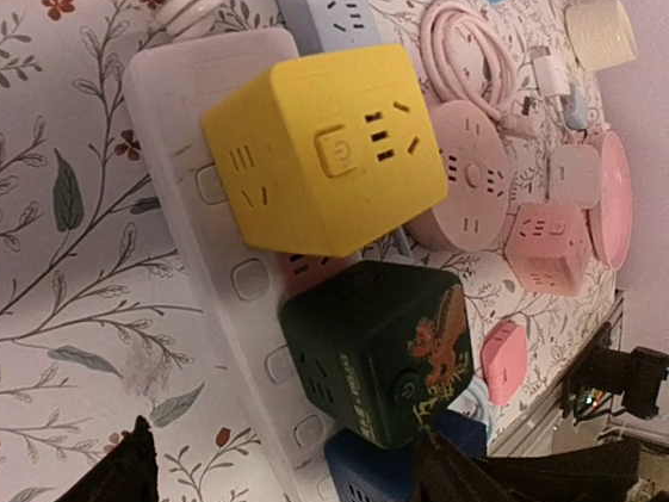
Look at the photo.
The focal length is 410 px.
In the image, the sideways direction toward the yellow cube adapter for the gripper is right.
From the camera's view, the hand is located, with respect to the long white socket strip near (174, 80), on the right.
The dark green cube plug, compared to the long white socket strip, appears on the right side in the image.
